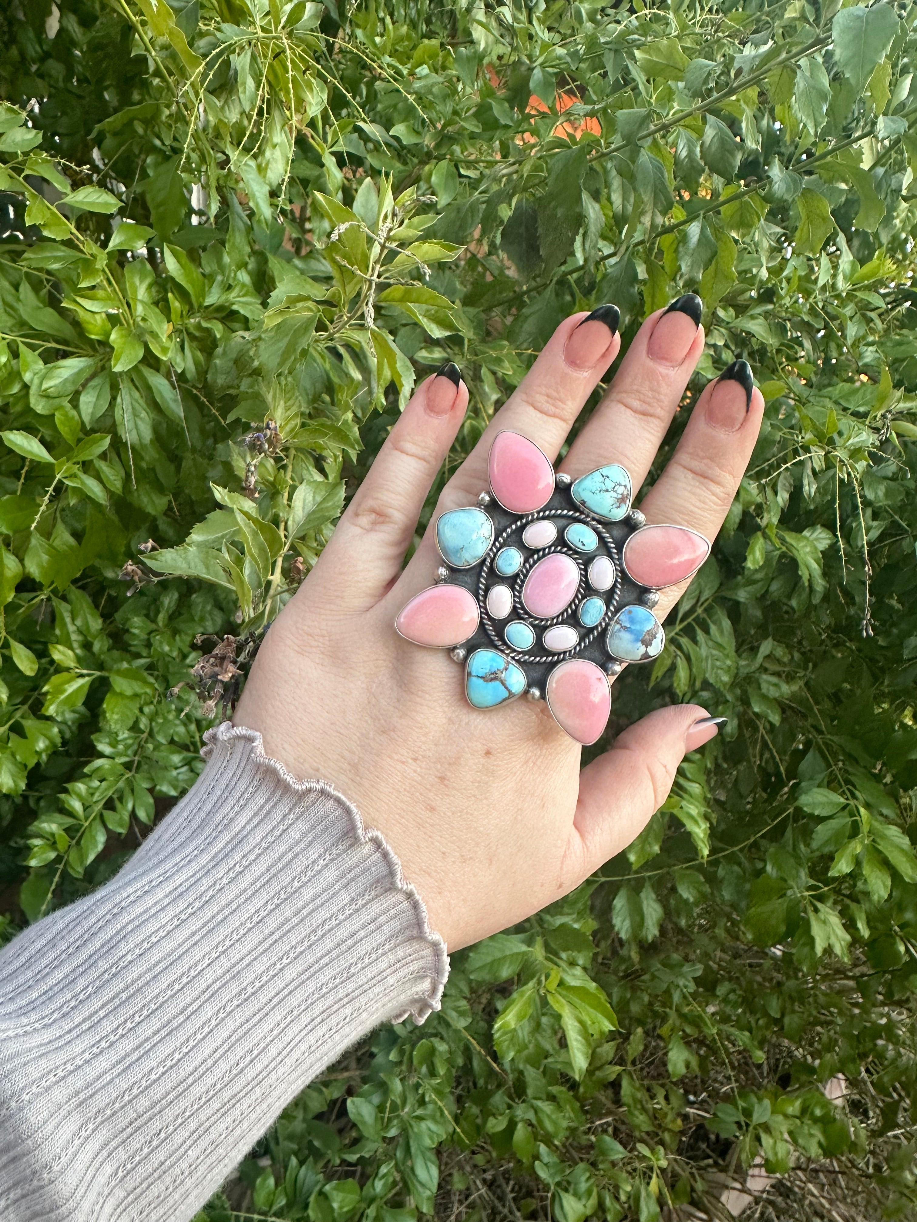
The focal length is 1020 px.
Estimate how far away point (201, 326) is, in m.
0.319
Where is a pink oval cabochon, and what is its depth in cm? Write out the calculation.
Position in the image: (664, 555)
Endpoints: (624, 561), (709, 546)
Apparent size = sqrt((709 - 624)^2 + (561 - 546)^2) = 86 px
True size ≈ 2.2 cm
Distance from the camera = focal length * true size / apparent size = 1020 * 2.2 / 86 = 26.1 cm
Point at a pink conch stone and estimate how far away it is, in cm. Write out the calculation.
Position in the image: (439, 617)
Endpoints: (395, 626), (477, 609)
Apparent size = sqrt((477 - 395)^2 + (626 - 609)^2) = 84 px
True size ≈ 2.1 cm
Distance from the camera = focal length * true size / apparent size = 1020 * 2.1 / 84 = 25.5 cm
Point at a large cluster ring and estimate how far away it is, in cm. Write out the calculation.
Position in the image: (549, 587)
Endpoints: (473, 706), (623, 467)
Apparent size = sqrt((623 - 473)^2 + (706 - 467)^2) = 282 px
True size ≈ 7.1 cm
Distance from the camera = focal length * true size / apparent size = 1020 * 7.1 / 282 = 25.7 cm
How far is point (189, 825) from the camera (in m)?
0.257
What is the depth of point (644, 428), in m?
0.274
